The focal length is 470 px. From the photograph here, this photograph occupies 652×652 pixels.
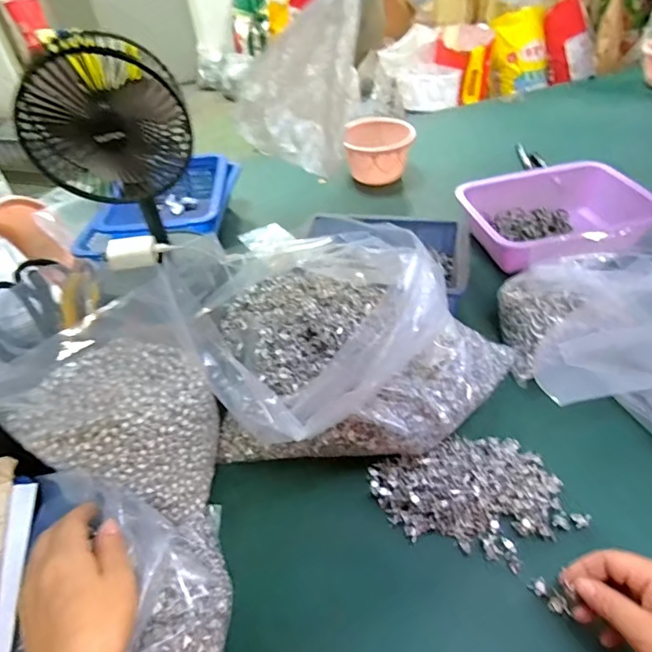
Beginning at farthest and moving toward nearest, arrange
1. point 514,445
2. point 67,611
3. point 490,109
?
1. point 490,109
2. point 514,445
3. point 67,611

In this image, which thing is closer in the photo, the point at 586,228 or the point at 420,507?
the point at 420,507

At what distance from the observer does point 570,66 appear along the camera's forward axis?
224.2cm

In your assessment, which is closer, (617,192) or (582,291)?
(582,291)

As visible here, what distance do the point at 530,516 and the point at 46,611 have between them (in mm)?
394

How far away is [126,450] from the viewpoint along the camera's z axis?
0.397 meters

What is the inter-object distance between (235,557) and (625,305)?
19.44 inches

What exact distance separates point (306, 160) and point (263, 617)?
0.383 metres

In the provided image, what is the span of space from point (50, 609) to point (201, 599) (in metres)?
0.131

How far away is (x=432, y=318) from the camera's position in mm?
412

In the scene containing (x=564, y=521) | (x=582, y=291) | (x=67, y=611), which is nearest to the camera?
(x=67, y=611)

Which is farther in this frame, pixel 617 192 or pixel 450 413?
pixel 617 192

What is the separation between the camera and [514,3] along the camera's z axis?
2.317m

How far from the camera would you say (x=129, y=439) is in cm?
39.3

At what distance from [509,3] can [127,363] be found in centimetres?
269.7

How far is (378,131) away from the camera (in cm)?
93.4

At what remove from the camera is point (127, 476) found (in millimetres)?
406

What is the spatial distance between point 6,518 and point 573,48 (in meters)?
2.712

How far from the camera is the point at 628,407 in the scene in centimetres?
51.6

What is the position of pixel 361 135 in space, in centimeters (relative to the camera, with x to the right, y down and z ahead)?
(7.2, -38.0, 94.2)

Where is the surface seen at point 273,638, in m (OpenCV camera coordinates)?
(-0.045, 0.266, 0.400)

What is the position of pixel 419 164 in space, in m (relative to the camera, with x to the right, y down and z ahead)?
(0.273, -0.470, 1.378)

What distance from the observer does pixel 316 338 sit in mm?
474
